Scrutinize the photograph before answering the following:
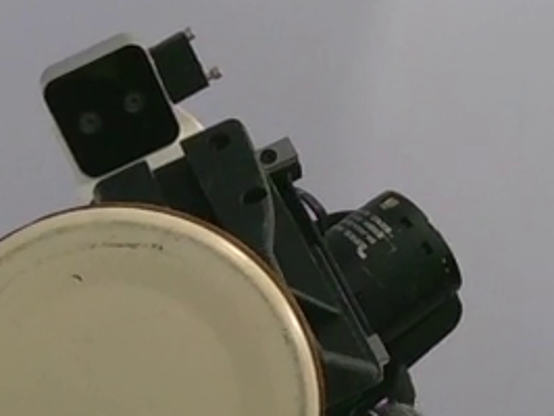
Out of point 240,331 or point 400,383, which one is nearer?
point 240,331

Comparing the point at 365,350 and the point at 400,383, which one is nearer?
the point at 365,350

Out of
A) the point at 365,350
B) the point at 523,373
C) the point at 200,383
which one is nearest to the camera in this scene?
the point at 200,383

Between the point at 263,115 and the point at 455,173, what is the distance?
209mm

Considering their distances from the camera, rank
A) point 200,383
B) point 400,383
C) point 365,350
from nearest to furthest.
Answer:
point 200,383 → point 365,350 → point 400,383

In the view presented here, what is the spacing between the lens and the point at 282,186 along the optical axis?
0.295 meters

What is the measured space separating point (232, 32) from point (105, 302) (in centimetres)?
78.9

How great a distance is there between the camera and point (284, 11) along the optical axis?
0.885 meters

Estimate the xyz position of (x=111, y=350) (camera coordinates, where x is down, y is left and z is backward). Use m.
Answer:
(0.022, 0.026, -0.122)

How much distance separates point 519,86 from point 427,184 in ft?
0.447

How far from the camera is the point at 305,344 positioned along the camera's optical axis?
0.124 metres

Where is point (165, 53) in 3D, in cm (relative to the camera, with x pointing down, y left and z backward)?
(-5.7, 4.2, -30.4)

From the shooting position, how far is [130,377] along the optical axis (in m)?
0.122

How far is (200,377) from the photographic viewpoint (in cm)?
12.2

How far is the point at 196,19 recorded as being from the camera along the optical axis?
0.887m

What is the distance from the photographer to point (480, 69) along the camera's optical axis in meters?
0.878

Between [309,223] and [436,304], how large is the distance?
10.2cm

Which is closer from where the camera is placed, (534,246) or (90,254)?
(90,254)

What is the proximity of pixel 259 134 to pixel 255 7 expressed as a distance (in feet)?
0.442

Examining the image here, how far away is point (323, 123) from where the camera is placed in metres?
0.878

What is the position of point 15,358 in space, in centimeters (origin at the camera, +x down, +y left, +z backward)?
(2.3, 4.1, -12.1)

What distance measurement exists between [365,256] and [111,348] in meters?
0.229

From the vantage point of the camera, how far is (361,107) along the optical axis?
87.8 cm
